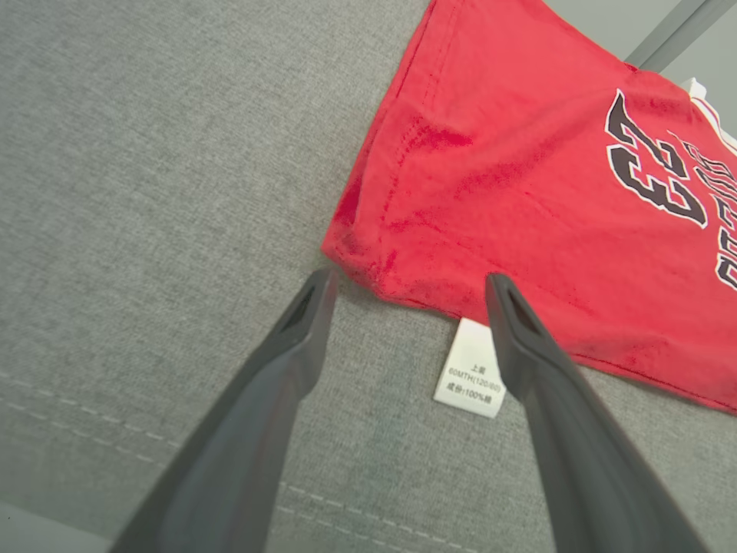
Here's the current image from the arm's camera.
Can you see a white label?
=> yes
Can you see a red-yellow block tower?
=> no
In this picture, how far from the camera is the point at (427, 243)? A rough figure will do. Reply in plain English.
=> I'd estimate 139 mm.
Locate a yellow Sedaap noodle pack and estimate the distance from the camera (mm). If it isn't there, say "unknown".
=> unknown
